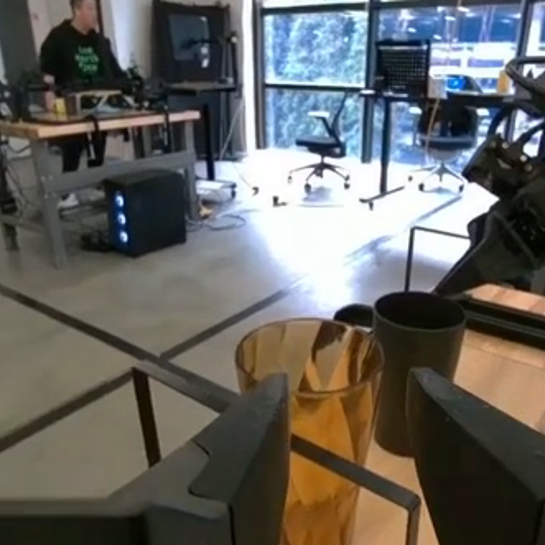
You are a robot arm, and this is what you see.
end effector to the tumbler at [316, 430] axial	0.15m
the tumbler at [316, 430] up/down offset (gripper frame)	down 0.11m
